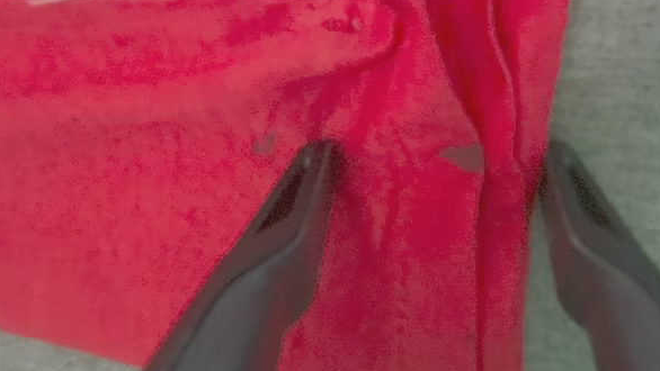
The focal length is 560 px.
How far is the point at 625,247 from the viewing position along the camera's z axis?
7.4cm

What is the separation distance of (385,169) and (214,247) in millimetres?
38

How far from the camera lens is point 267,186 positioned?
0.108 metres

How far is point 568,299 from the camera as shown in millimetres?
80

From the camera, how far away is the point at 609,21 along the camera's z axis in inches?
3.23

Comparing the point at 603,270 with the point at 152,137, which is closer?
the point at 603,270

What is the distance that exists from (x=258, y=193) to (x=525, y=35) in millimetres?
57

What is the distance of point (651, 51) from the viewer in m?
0.081

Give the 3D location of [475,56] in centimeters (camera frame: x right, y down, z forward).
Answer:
(2.4, -2.2, 8.9)

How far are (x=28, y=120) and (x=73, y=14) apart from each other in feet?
0.080

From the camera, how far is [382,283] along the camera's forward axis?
10.3 centimetres

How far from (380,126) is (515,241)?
0.102ft

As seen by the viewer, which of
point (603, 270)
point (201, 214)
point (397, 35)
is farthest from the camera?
point (201, 214)

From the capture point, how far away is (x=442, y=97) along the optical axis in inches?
3.55

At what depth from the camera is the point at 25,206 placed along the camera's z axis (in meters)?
0.128

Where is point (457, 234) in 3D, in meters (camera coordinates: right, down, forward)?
(0.022, 0.009, 0.095)

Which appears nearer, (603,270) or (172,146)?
(603,270)

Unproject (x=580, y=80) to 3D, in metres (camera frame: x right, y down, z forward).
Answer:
(0.041, -0.017, 0.085)

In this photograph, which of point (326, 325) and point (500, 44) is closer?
point (500, 44)

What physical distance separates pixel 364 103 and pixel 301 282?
0.033 meters

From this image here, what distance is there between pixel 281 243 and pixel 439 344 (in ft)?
0.124

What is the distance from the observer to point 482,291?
0.097 metres

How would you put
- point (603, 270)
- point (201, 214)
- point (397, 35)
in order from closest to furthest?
point (603, 270) < point (397, 35) < point (201, 214)
